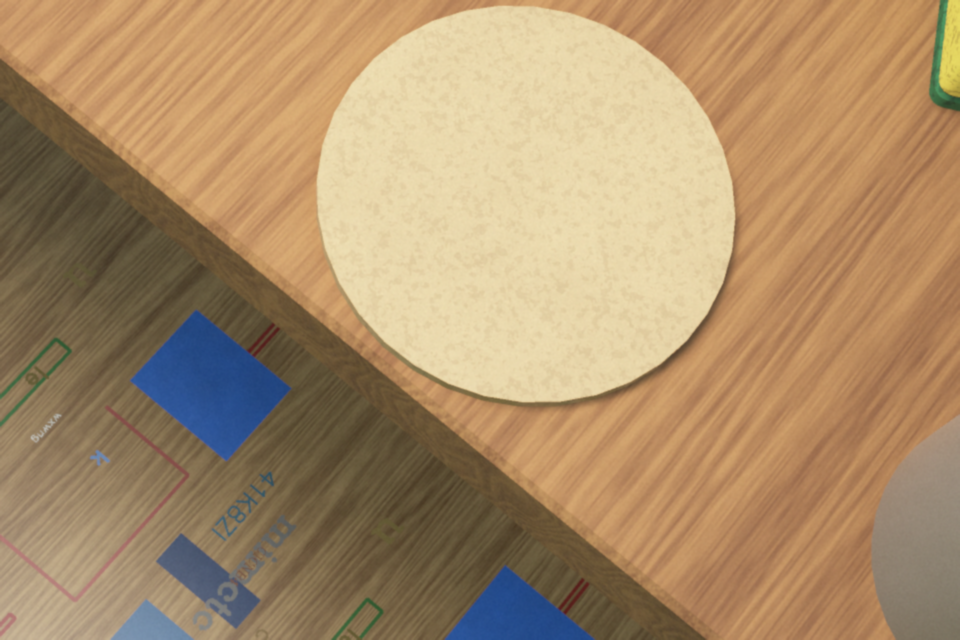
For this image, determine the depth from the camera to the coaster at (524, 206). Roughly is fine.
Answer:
about 46 centimeters
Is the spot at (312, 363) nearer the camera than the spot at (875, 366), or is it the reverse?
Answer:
the spot at (875, 366)
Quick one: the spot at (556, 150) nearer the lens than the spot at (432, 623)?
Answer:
yes
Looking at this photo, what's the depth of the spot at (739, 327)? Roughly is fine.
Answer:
about 46 centimeters
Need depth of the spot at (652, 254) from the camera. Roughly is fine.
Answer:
about 46 centimeters
